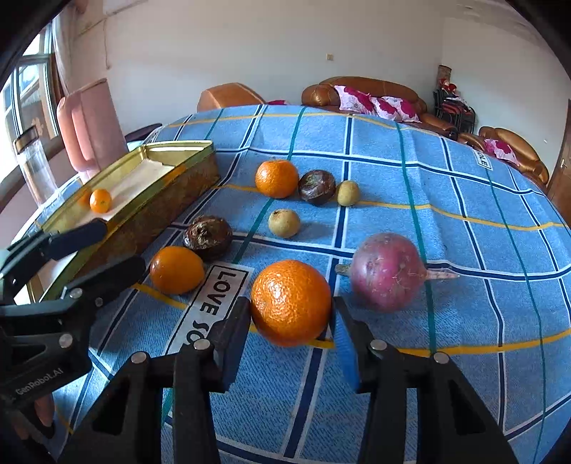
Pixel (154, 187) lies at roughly 18 centimetres from the camera.
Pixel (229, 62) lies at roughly 166 centimetres from the camera.
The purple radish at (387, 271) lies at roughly 11 centimetres from the camera.
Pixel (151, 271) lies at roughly 14 centimetres from the camera.
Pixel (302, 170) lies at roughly 27 centimetres from the camera.
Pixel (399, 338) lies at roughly 12 centimetres from the camera.
